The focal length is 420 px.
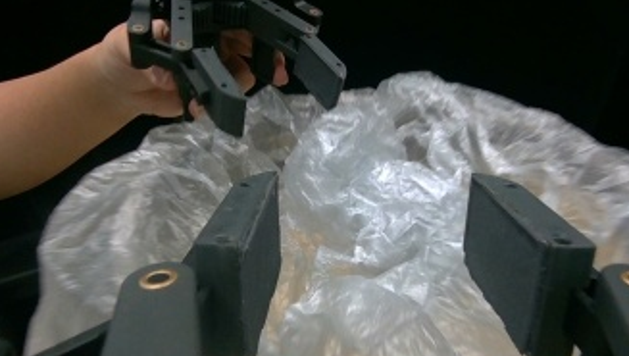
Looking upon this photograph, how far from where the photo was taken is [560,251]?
68 mm

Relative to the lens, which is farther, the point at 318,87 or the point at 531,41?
the point at 531,41

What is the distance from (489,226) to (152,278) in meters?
0.068

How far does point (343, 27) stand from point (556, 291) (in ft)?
3.923

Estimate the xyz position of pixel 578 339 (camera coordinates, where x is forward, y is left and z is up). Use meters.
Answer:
(0.067, -0.044, -0.027)

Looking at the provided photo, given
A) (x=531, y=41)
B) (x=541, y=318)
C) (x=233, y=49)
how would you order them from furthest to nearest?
(x=531, y=41)
(x=233, y=49)
(x=541, y=318)

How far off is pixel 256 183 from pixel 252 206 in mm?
12

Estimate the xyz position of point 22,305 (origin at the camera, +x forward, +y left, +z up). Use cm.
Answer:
(42.0, 28.3, -12.4)

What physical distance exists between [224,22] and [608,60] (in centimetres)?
157.2

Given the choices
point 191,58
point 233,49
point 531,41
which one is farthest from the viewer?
point 531,41

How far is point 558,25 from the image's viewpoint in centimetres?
127.8

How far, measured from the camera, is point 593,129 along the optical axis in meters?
1.514

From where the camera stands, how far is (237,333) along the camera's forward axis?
0.074 meters

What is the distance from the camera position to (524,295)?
0.075m

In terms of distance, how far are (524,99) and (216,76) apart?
1.455 meters

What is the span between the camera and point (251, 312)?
0.078 metres

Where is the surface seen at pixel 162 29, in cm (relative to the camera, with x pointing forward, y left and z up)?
(22.3, 7.9, 7.8)

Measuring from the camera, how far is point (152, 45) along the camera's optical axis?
205mm

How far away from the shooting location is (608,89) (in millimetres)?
1428

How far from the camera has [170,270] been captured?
0.071 meters

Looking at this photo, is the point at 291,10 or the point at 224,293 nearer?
the point at 224,293

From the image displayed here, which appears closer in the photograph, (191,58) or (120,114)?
(191,58)
